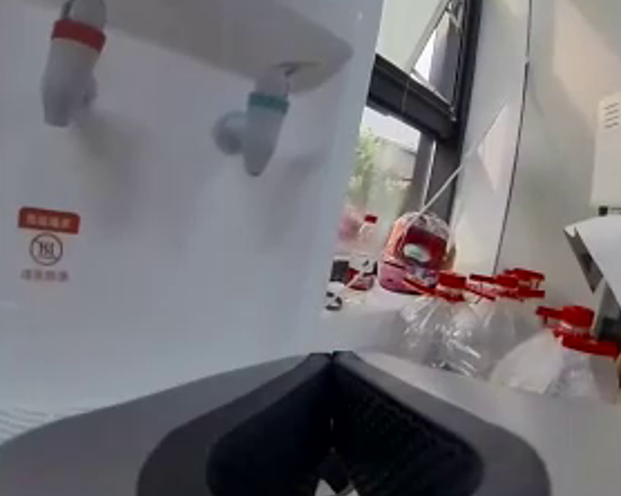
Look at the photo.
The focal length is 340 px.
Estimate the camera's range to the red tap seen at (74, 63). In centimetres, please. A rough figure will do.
Around 12 centimetres.
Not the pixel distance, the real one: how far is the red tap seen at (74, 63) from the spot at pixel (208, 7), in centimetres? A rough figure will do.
Around 9 centimetres.
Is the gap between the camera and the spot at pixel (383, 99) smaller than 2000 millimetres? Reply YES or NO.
YES.
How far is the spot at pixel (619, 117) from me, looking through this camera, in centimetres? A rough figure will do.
Around 51 centimetres.
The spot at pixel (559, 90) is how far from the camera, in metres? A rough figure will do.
Around 1.04 metres.
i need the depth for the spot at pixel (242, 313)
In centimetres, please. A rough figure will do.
Around 25 centimetres.
